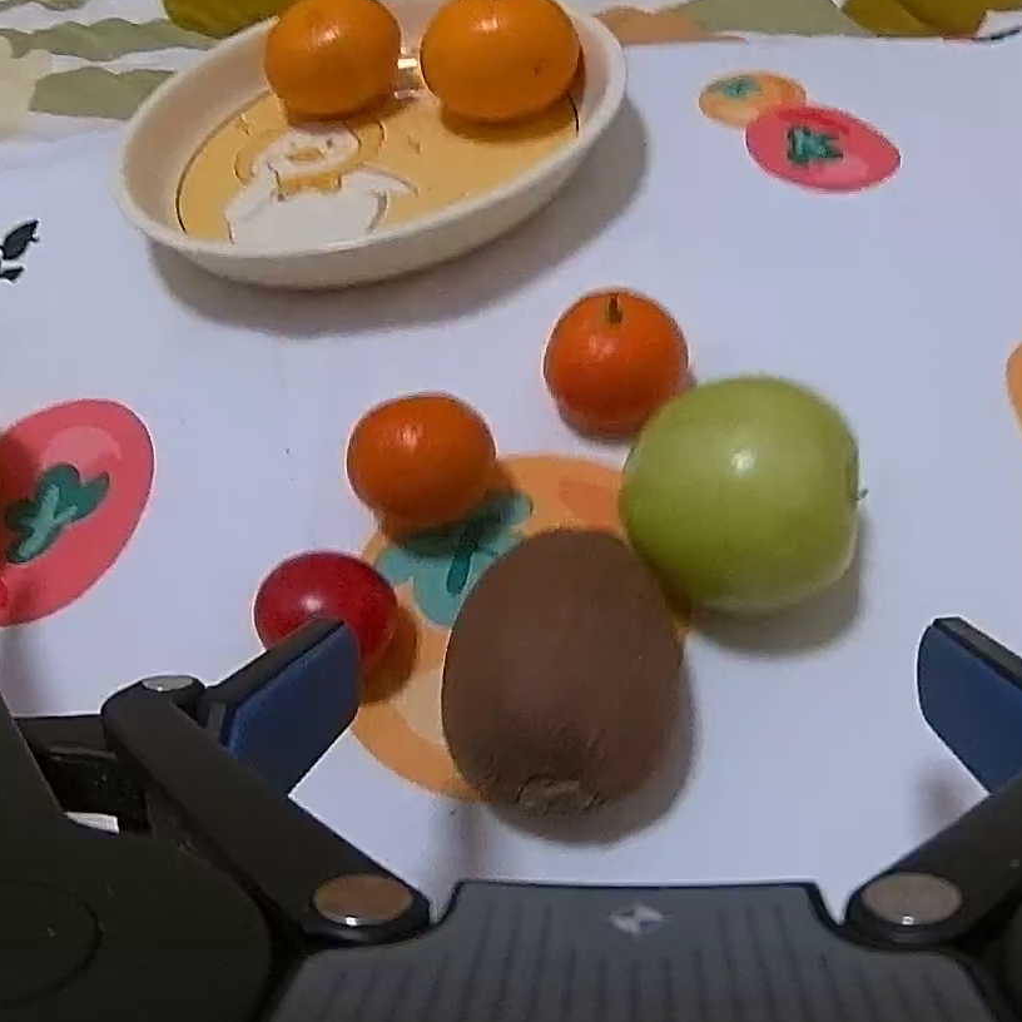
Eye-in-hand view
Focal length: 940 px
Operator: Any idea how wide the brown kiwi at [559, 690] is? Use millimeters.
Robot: Probably around 48 mm.
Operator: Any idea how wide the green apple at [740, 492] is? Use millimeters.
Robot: Probably around 52 mm.
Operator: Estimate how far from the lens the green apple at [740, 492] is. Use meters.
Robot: Depth: 0.192 m.
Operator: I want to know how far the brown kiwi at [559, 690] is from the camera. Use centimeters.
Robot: It's roughly 17.1 cm from the lens.
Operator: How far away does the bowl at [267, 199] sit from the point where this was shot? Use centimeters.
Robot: It's roughly 33.0 cm from the lens.
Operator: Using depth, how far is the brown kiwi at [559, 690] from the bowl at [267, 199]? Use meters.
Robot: approx 0.241 m
